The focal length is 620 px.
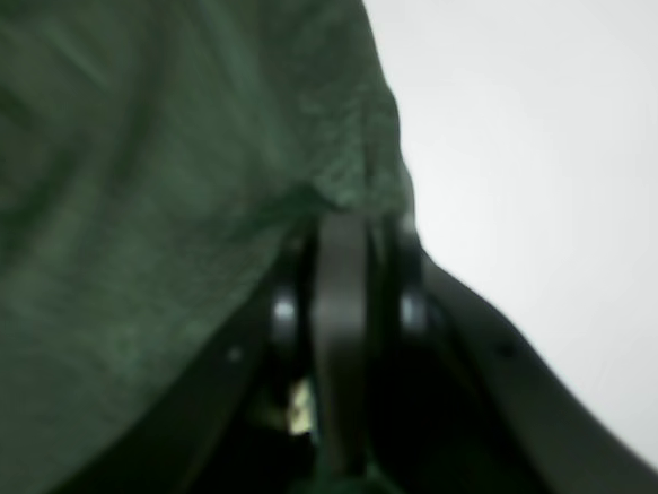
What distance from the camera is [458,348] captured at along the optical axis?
8.5cm

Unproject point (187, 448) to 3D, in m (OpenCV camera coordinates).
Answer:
(-0.015, 0.022, 0.068)

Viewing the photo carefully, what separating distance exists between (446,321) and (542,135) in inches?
2.92

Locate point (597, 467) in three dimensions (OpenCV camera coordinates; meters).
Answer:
(0.028, 0.023, 0.060)

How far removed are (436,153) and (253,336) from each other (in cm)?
7.6

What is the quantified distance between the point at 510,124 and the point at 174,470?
0.114 metres

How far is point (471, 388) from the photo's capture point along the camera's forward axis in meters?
0.078

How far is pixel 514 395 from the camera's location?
0.073 m

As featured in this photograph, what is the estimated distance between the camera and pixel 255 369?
84 millimetres

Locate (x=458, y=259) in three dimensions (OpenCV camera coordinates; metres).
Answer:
(0.031, 0.003, 0.146)

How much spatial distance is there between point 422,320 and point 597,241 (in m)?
0.070

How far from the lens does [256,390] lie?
3.18 inches

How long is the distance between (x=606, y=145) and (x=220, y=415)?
11.3 centimetres

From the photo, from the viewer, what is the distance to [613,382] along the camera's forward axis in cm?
13.8

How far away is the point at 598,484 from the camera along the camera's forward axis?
0.058 m

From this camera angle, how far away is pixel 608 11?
144 millimetres

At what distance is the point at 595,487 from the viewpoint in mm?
57

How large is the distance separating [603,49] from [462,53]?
0.033 metres

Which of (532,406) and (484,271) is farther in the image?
(484,271)
